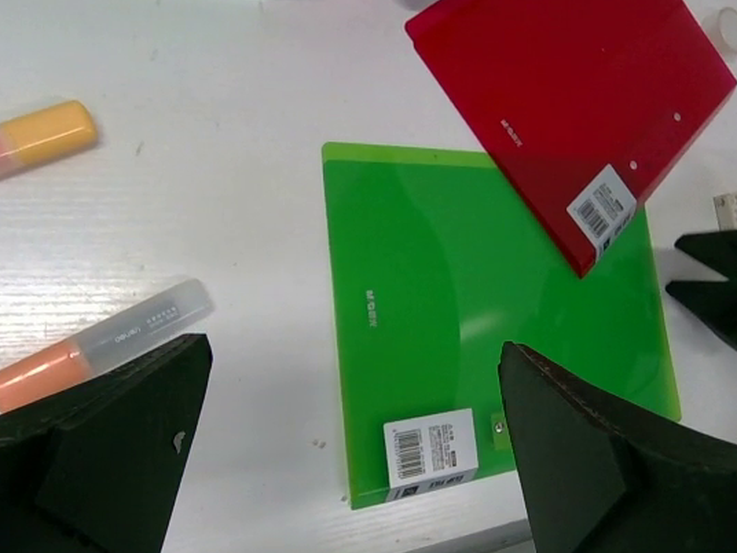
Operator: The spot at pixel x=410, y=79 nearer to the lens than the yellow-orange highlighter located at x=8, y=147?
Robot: No
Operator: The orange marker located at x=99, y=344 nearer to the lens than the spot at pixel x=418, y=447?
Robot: Yes
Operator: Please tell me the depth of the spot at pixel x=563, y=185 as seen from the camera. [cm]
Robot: 45cm
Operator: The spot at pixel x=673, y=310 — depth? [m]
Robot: 0.50m
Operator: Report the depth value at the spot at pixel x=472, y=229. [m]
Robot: 0.41m
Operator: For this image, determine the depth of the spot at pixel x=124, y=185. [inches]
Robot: 12in
